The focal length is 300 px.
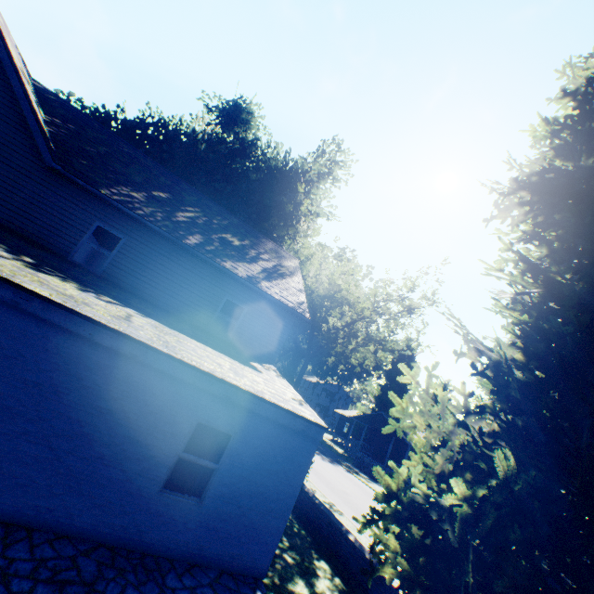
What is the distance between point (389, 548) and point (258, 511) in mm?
2829

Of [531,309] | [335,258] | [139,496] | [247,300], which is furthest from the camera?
[335,258]

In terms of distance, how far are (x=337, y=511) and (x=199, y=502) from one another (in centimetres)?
971

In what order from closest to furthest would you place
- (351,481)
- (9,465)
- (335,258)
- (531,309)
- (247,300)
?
(9,465) → (531,309) → (247,300) → (351,481) → (335,258)

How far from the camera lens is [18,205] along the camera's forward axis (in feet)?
30.3

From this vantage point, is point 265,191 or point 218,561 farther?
point 265,191

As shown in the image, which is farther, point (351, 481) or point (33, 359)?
point (351, 481)

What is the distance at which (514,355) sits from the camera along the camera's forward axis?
568 cm

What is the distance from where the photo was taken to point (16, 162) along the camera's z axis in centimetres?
930

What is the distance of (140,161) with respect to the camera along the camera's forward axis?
14.5m

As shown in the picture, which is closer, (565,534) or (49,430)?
(565,534)

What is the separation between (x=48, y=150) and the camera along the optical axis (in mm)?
9281

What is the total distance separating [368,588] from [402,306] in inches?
644

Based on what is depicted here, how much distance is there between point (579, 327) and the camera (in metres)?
5.02

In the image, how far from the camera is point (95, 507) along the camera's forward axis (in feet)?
17.8

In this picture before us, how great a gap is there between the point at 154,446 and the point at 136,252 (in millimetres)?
7093

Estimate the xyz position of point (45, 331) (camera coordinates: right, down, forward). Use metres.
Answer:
(-4.51, 0.62, 5.33)

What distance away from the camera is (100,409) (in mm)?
5582

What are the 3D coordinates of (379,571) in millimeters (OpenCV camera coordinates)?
(1593, 5321, 5762)

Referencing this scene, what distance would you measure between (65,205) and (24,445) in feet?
25.7

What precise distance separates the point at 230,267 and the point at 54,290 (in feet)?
21.2

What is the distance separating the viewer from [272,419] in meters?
6.95

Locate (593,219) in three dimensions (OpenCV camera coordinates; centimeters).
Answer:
(497, -130, 498)
